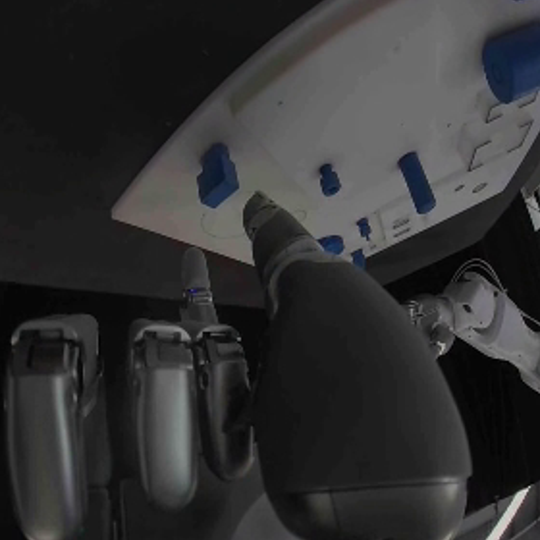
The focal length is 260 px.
1. I'd like to know which is nearer the camera: the spot at (60,126) or the spot at (382,197).
The spot at (60,126) is closer to the camera.
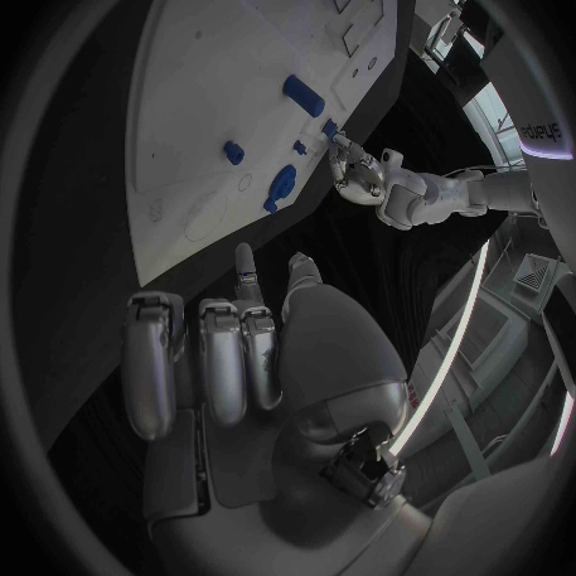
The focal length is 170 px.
2. I'd like to know which is nearer the camera: the spot at (140,265) or the spot at (286,179).
The spot at (140,265) is closer to the camera.
